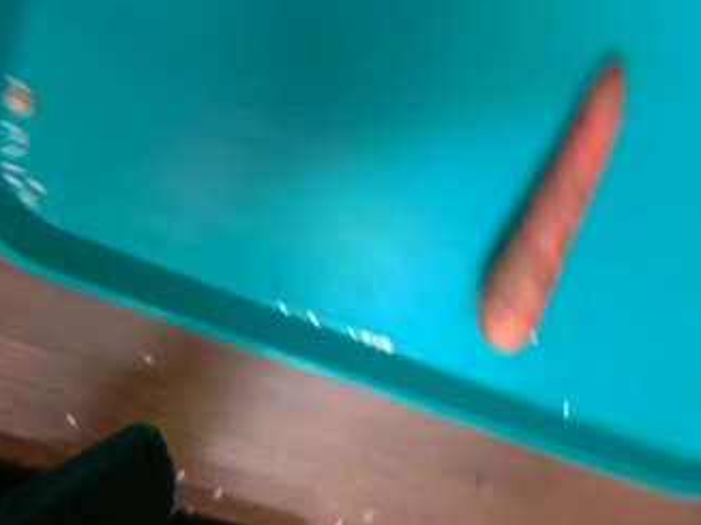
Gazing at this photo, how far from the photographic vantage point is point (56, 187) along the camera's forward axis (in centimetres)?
31.0

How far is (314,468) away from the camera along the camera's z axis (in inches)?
15.08

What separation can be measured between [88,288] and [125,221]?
3.2 cm

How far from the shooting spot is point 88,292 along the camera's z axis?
0.32m

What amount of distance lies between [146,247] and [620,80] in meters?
0.21

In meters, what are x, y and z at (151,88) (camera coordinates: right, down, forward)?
(-0.075, -0.067, 0.281)

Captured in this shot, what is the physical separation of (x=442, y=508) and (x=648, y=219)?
0.20 meters

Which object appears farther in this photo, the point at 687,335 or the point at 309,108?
the point at 687,335

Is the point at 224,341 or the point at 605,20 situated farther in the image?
the point at 224,341

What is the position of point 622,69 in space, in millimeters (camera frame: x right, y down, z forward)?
(105, -75, 253)

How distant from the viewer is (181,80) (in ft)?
0.91

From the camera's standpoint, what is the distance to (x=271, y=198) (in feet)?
0.98

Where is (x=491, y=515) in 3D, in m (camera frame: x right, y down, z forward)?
(0.080, 0.141, 0.390)

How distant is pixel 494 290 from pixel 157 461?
21.0 cm

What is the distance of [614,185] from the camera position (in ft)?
0.92

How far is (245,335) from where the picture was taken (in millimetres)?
325

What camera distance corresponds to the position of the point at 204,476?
0.40 meters

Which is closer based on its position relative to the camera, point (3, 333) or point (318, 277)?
point (318, 277)

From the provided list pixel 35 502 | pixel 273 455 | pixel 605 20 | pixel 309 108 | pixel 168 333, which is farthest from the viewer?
pixel 273 455

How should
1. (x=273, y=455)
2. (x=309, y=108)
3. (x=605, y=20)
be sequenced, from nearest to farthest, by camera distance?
(x=605, y=20), (x=309, y=108), (x=273, y=455)

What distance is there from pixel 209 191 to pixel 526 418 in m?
0.18

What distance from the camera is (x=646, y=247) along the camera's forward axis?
293mm

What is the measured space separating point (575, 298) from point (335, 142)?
12.9cm
